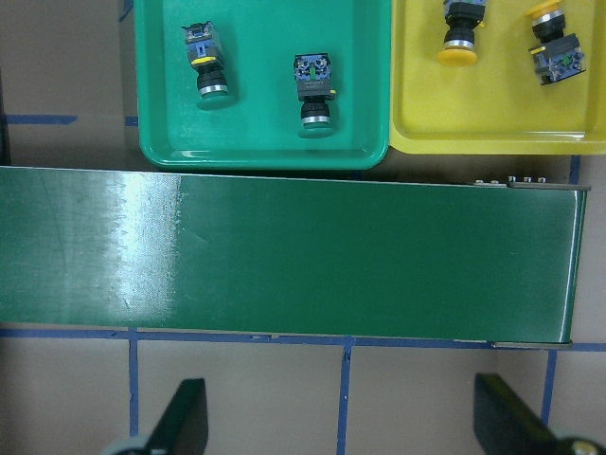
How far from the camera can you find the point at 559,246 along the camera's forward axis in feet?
1.395

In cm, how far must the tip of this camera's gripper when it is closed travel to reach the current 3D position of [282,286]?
27.3

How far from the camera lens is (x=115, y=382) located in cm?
50.7

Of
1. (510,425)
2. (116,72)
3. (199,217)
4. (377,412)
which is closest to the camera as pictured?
(510,425)

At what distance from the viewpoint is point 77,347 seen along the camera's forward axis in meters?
0.500

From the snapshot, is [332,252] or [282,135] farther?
[282,135]

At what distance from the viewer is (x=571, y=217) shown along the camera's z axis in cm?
42.1

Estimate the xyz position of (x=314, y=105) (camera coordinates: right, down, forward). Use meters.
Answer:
(0.006, -0.118, 0.436)

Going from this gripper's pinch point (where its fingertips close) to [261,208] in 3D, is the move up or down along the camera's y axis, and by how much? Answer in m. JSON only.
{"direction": "up", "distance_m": 0.076}

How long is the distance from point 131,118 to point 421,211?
1.050 ft

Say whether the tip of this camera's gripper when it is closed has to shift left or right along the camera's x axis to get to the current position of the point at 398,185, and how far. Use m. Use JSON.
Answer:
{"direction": "right", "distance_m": 0.074}

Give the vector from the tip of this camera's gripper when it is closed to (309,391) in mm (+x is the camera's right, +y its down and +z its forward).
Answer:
(-10, 135, 350)

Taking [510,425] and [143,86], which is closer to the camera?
[510,425]

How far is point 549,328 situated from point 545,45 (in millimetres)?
282

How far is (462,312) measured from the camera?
0.432 meters

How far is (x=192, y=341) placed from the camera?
0.501 metres

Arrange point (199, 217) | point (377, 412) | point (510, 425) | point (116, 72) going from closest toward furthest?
1. point (510, 425)
2. point (199, 217)
3. point (116, 72)
4. point (377, 412)

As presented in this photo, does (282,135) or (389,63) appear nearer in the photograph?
(389,63)

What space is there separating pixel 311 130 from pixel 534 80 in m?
0.249

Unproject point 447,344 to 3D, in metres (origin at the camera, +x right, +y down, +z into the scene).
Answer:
(0.159, 0.138, 0.503)

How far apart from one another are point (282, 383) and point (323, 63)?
0.355 m

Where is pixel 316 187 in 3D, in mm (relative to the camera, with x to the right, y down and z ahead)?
(8, -35, 416)

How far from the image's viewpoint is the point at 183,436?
118 mm

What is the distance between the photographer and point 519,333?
434 millimetres

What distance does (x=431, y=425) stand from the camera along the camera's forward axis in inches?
20.37

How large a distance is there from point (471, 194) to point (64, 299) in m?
0.407

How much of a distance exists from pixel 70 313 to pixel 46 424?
0.185m
